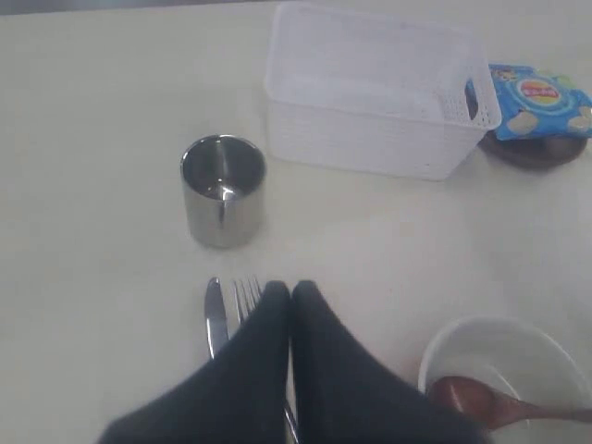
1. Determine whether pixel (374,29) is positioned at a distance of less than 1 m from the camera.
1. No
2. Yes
2
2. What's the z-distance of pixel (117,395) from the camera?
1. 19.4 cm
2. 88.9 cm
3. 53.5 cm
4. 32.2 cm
4
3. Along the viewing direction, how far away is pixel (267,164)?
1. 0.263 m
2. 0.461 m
2
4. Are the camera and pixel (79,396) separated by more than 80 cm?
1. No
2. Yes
1
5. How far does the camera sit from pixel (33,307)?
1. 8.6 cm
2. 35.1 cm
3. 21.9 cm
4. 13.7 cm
2
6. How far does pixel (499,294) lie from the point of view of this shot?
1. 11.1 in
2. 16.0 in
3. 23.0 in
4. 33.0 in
2
